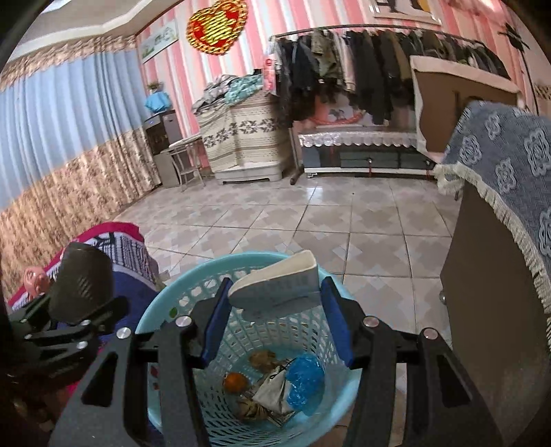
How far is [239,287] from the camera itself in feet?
0.360

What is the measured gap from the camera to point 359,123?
169.9 cm

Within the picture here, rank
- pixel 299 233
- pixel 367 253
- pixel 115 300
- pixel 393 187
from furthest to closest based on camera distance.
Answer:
pixel 393 187 > pixel 299 233 > pixel 367 253 > pixel 115 300

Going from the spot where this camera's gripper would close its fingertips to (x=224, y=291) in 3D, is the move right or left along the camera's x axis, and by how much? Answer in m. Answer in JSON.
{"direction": "left", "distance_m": 0.029}

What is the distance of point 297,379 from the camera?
27.2cm

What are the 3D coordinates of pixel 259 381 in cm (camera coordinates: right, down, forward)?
(-3.1, 28.6, 31.1)

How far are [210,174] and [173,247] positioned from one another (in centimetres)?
143.6

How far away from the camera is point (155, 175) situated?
2.620 meters

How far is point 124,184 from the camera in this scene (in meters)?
2.233

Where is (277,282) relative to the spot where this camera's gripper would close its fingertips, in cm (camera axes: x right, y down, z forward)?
(0.0, -0.7, -2.0)

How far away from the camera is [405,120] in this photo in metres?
1.529

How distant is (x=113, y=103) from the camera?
5.845 ft

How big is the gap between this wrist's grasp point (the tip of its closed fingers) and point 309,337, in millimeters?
229

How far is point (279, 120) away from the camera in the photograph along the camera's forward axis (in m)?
1.733

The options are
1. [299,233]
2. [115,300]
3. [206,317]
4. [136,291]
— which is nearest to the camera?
[206,317]

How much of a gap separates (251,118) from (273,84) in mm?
370

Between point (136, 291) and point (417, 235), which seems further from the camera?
point (417, 235)

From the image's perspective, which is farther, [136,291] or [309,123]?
[309,123]

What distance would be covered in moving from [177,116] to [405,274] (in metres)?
2.956

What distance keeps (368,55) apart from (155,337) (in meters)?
1.720

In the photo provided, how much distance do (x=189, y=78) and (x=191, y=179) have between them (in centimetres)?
135.0

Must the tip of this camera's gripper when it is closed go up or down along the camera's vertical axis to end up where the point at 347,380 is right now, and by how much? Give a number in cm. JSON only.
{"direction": "down", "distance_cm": 8.7}

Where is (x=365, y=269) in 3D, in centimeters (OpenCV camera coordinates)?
(38.7, 18.9, 84.6)

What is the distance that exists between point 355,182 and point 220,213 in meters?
1.101

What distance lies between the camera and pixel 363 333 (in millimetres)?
69

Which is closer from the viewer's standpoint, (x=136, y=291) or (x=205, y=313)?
(x=205, y=313)

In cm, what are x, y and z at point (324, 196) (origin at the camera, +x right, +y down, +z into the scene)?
(35.0, -21.3, 150.5)
